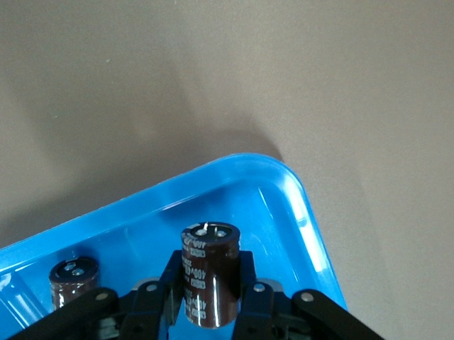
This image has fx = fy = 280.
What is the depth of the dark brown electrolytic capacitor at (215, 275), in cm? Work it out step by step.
Real size ≈ 2.8 cm
Endpoints: (184, 275), (240, 275)
Size in the image = 240 - 184 = 56 px
Distance from the camera = focal length * real size / size in the image = 280 * 2.8 / 56 = 14.0 cm
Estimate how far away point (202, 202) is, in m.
0.185
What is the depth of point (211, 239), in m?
0.131
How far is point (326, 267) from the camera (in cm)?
16.4
